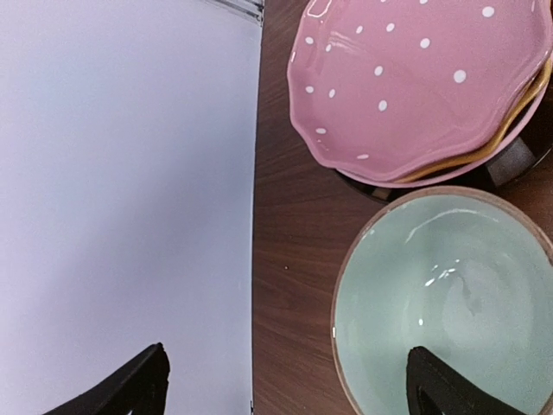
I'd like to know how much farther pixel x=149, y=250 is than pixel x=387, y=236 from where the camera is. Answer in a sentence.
The front-to-back separation from pixel x=387, y=236 back to pixel x=149, y=250 is 18.2 cm.

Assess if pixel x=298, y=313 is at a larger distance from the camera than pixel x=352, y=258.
Yes.

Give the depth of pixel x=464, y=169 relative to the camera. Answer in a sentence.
Pixel x=464, y=169 is at a depth of 12.9 cm.

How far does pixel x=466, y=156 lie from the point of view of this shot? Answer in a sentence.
Pixel x=466, y=156 sits 11.9 cm from the camera.

